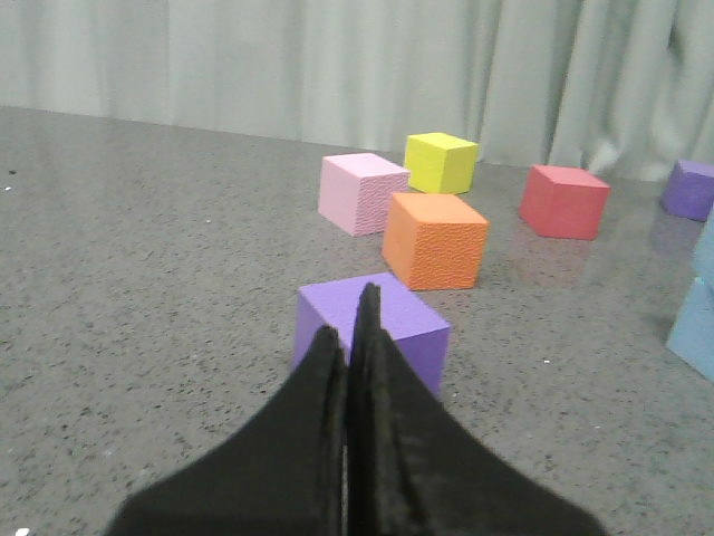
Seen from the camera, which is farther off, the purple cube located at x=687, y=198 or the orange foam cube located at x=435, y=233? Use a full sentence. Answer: Of the two, the purple cube located at x=687, y=198 and the orange foam cube located at x=435, y=233, the farther is the purple cube.
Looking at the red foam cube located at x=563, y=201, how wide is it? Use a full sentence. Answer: The red foam cube located at x=563, y=201 has a width of 7.9 cm.
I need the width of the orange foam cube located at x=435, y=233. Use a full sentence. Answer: The real width of the orange foam cube located at x=435, y=233 is roughly 8.4 cm.
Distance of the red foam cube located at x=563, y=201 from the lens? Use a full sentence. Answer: The estimated depth of the red foam cube located at x=563, y=201 from the camera is 55.6 cm.
